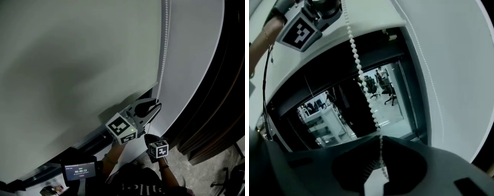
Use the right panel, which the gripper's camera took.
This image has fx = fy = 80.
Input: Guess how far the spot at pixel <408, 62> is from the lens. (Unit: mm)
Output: About 295 mm from the camera.
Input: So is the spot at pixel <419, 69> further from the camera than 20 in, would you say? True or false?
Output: false
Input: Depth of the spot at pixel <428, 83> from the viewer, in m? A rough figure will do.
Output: About 0.25 m from the camera.
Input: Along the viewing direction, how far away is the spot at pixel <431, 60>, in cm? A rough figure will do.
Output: Close to 20 cm.
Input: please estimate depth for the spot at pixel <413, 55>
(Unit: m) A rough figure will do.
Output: The camera is 0.25 m from the spot at pixel <413, 55>.
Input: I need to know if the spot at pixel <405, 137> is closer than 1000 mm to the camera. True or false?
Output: true
